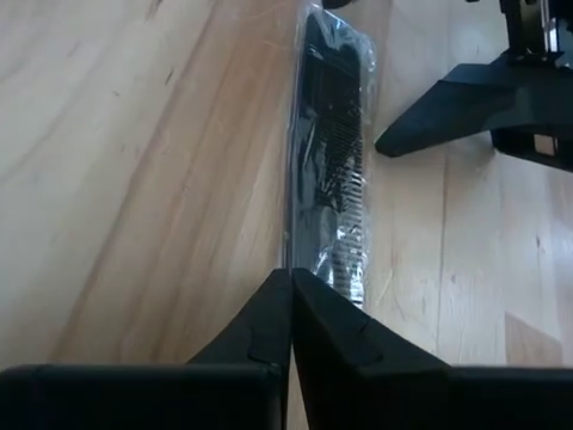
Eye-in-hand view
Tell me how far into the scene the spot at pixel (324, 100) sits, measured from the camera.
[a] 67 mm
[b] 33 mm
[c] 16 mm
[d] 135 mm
[d]
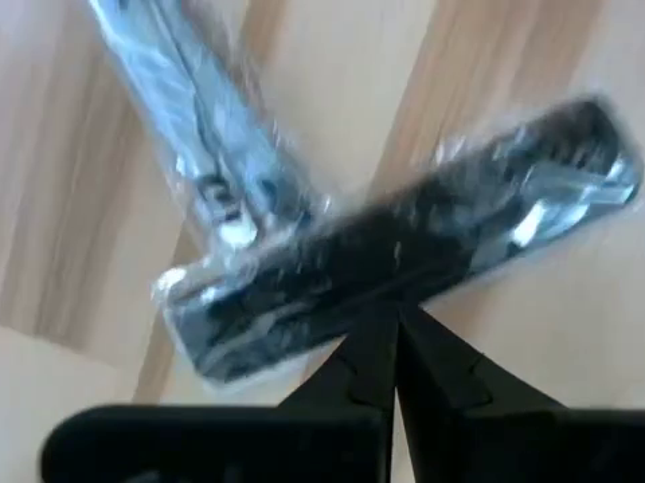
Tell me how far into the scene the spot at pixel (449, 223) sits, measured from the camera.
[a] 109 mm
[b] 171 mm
[a]
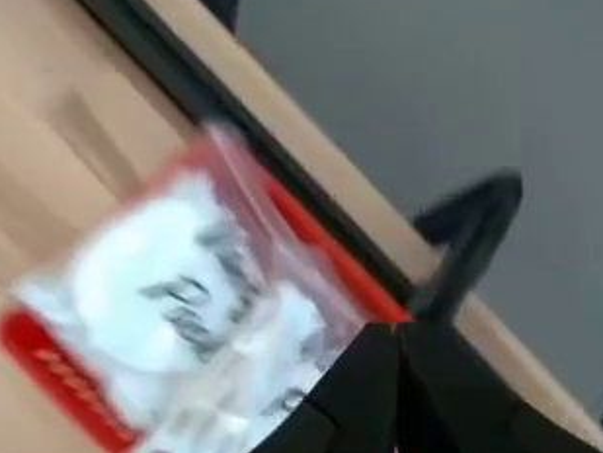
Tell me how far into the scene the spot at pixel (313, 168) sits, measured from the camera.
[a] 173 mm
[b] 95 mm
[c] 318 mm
[c]
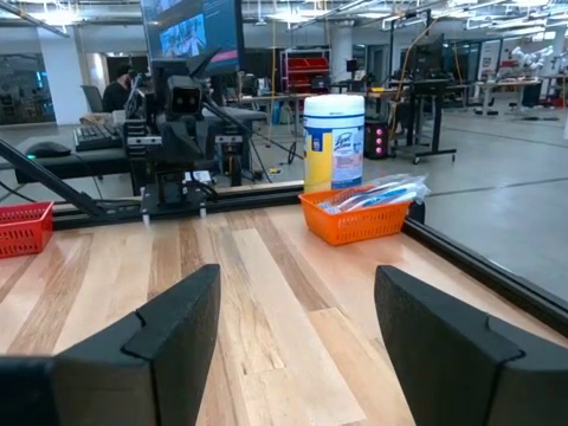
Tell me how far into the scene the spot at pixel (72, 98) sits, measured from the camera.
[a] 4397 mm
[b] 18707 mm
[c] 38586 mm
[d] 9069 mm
[a]
